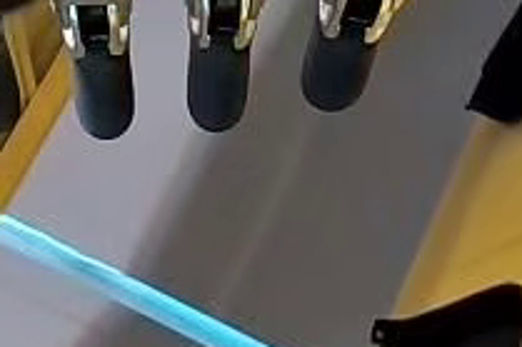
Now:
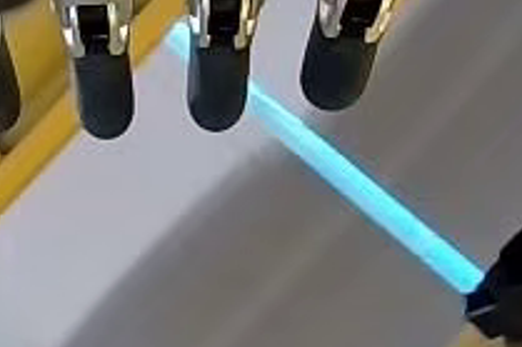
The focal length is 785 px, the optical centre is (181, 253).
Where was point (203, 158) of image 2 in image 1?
[55, 335]
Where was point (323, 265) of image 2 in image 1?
out of view
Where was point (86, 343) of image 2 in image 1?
out of view
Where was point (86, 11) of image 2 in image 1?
on the gripper
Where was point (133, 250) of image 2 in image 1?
out of view
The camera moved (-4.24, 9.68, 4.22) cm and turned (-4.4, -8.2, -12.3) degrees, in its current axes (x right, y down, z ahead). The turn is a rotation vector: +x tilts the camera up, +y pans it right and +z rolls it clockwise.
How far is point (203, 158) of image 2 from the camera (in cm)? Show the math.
In image 1: (55, 335)
Lens distortion: small
Without the rotation = (55, 335) rotated by (4.4, 8.2, 12.3) degrees = (160, 258)
Shift in y = 258 - 158 = 100 px
Pixels from centre = 258 - 253 = 5 px
Depth = (focal length · move down - pixels from centre · move ahead) / shift = (785 · 9.68 - 5 · 4.22) / 100 = (7598.8 - 21.1) / 100 = 7577.7 / 100 = 75.8 cm
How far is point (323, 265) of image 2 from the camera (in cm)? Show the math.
In image 1: out of view, so can't triangulate
Depth by eye ≈ 73.3 cm
